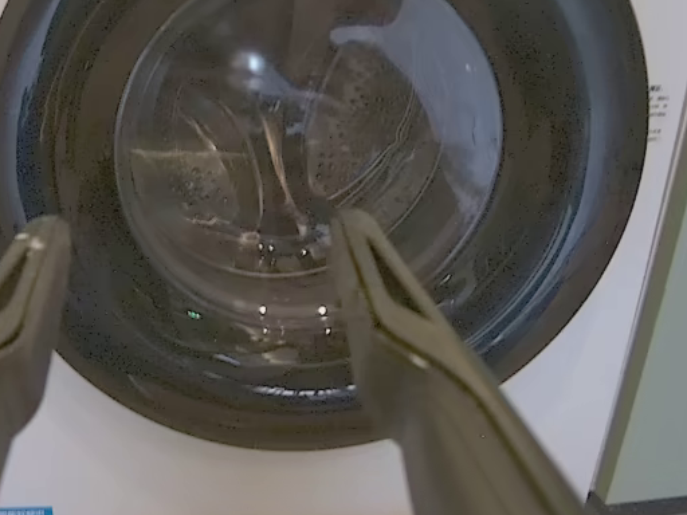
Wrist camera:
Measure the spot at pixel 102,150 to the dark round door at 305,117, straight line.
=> approximately 16 centimetres
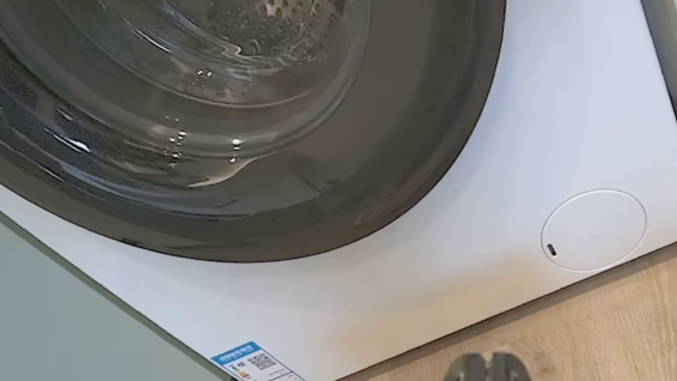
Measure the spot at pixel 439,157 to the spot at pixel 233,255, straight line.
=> approximately 23 centimetres
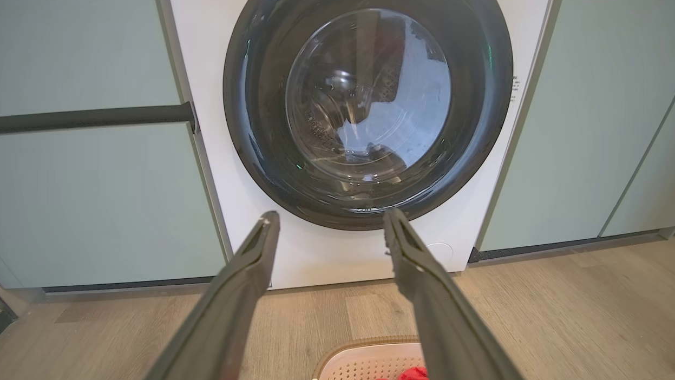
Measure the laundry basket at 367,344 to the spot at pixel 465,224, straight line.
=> approximately 37 centimetres
